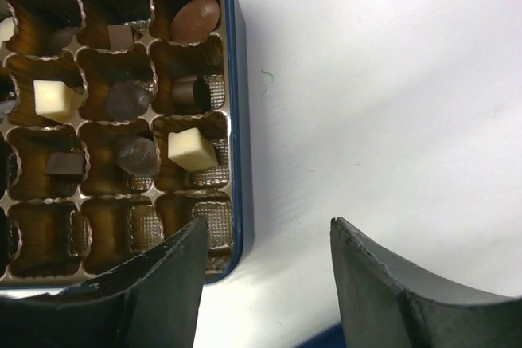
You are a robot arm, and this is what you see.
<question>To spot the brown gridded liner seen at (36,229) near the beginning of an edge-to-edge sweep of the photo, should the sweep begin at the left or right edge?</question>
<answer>Left</answer>
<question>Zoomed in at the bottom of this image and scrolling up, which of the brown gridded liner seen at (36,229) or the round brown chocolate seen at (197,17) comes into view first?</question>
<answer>The brown gridded liner</answer>
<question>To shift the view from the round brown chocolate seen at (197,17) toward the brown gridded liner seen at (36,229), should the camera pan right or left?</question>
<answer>Left</answer>
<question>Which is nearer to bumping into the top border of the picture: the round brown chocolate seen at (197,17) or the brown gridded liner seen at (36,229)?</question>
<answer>The round brown chocolate</answer>
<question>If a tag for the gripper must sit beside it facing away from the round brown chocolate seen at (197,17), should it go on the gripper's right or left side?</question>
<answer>Right</answer>
